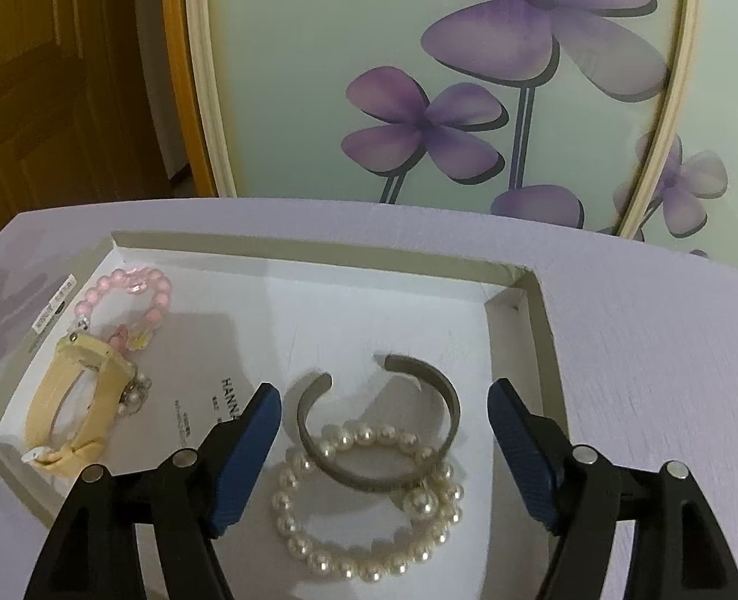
Compute the norm of the vector from pixel (x=615, y=133) to pixel (x=451, y=319). Answer in inches.
21.6 inches
Compute the norm of the vector from pixel (x=127, y=383) to pixel (x=517, y=501). Answer in inches.
7.6 inches
Compute the norm of the vector from pixel (x=496, y=93) to pixel (x=312, y=167). Answer in inches.
13.7 inches
Pixel (x=615, y=133): less than 8.4 inches from camera? Yes or no?
no
What's the camera depth reading for pixel (x=312, y=167) in inches?
23.9 inches
Depth to pixel (x=169, y=214), please. Answer in inches.
10.8 inches
How far is pixel (x=127, y=383) from me, looking through this camera in inches?
5.9 inches
